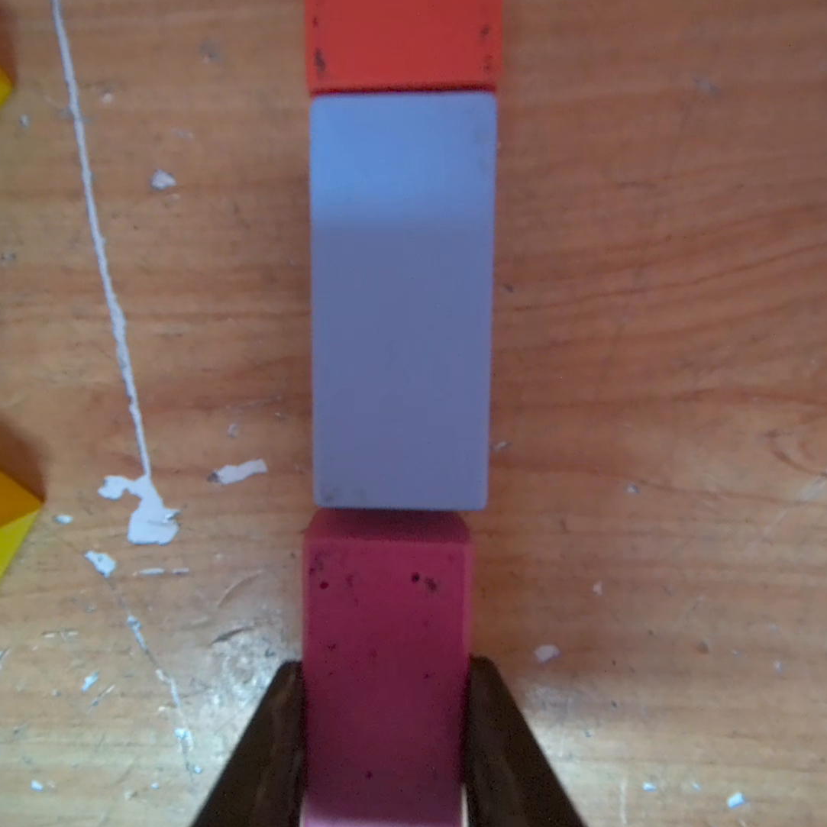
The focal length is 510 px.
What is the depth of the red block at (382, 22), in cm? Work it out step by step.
Physical size: about 2.9 cm
Opposite edges: (305, 22), (502, 22)
Apparent size = 502 - 305 = 197 px
Distance from the camera = focal length * physical size / apparent size = 510 * 2.9 / 197 = 7.5 cm
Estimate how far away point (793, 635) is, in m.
0.099
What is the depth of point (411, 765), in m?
0.085
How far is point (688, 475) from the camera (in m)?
0.097
